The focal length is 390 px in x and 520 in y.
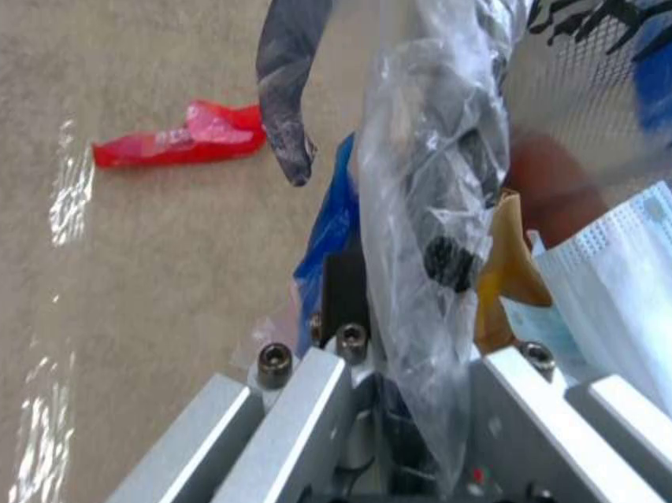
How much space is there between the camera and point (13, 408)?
0.367 m

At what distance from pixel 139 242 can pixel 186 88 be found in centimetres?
19.2

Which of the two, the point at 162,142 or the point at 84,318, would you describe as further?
the point at 162,142

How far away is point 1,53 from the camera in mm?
480

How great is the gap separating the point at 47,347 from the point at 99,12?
370 millimetres

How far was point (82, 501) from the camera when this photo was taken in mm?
365

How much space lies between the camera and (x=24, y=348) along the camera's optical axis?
38.4cm

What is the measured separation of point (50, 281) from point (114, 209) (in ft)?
0.286

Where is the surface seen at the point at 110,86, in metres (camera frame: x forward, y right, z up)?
(0.511, -0.301, 0.165)

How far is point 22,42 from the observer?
0.494 m

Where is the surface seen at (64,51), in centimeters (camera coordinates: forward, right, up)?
(50.9, -36.1, 20.0)

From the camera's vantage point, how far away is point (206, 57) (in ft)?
1.899

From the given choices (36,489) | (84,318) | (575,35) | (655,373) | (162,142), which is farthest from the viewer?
(162,142)

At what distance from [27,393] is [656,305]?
486 mm

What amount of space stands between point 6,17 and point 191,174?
286 millimetres

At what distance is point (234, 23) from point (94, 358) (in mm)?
433

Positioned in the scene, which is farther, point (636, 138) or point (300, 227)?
point (300, 227)

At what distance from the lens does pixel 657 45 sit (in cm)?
14.9

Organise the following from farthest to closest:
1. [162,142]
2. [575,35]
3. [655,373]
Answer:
1. [162,142]
2. [575,35]
3. [655,373]

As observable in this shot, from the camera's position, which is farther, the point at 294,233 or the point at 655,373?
the point at 294,233

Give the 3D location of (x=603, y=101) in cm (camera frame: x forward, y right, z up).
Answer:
(16.8, 11.9, 5.0)

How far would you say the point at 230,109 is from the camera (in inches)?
20.26

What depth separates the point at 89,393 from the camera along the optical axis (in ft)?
1.280
